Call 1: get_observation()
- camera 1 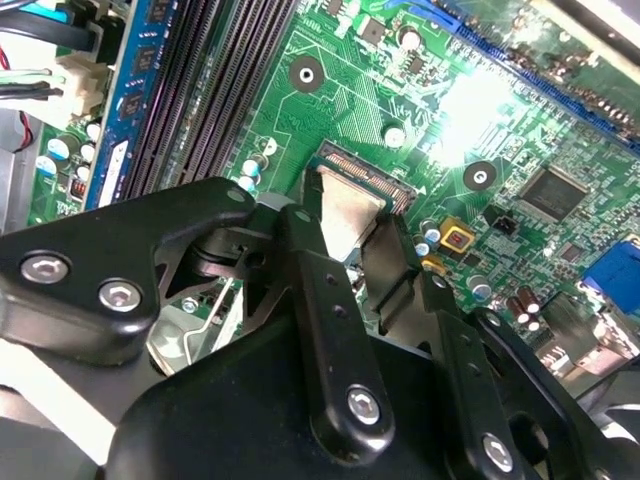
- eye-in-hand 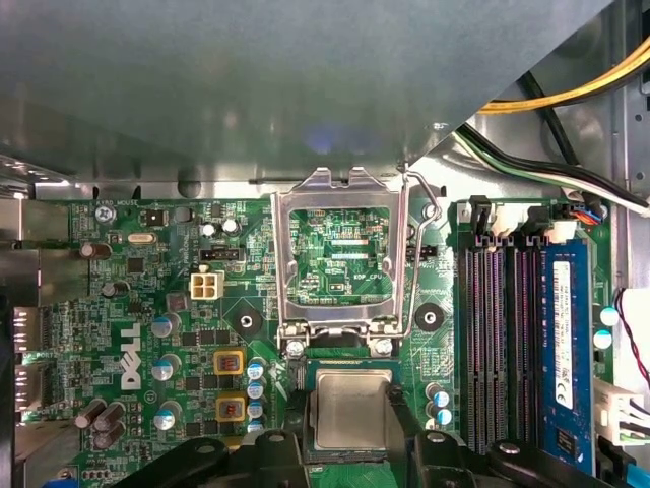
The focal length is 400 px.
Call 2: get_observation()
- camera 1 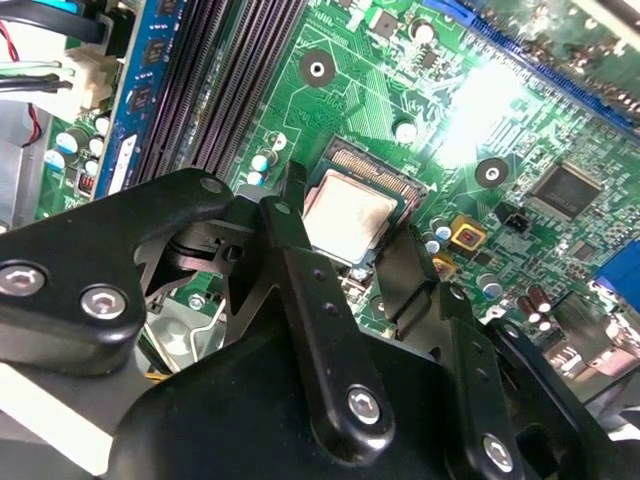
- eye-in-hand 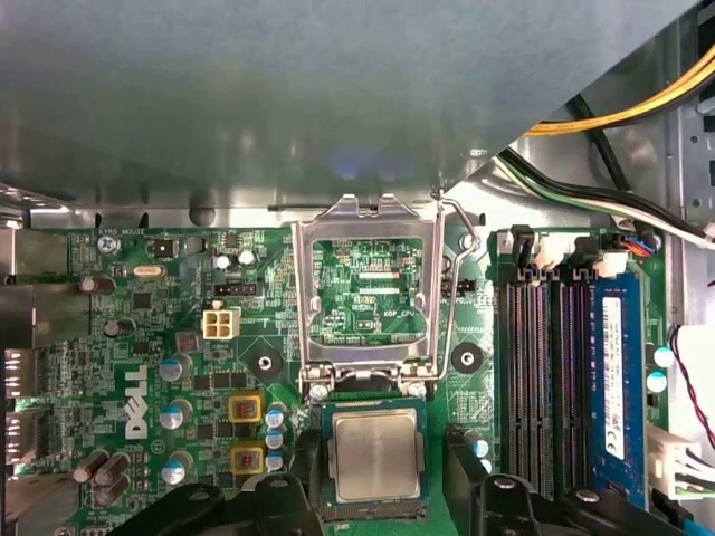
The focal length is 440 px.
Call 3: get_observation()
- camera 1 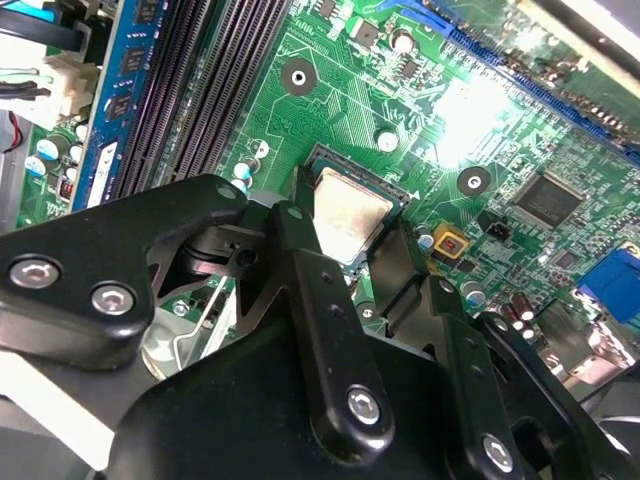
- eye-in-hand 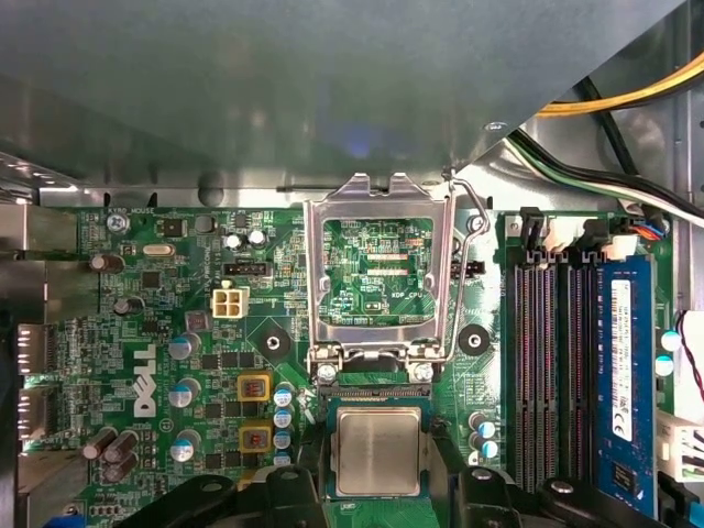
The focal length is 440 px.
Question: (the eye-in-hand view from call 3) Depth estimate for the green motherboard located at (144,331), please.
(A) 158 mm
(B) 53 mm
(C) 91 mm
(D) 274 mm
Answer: A

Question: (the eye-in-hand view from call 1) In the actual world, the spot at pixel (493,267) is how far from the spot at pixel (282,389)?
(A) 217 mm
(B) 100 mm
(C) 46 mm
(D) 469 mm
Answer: B

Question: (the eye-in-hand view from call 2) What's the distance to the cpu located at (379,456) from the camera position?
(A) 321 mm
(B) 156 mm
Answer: B

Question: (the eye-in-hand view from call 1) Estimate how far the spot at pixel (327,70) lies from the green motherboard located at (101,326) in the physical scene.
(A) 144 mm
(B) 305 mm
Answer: A

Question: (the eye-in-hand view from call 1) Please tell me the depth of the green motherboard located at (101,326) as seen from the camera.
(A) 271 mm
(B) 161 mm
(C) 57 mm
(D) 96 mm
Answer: B

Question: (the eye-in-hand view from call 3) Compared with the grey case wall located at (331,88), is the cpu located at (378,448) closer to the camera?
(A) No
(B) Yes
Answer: A

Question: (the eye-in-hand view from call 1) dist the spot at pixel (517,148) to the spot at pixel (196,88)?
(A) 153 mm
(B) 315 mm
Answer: A

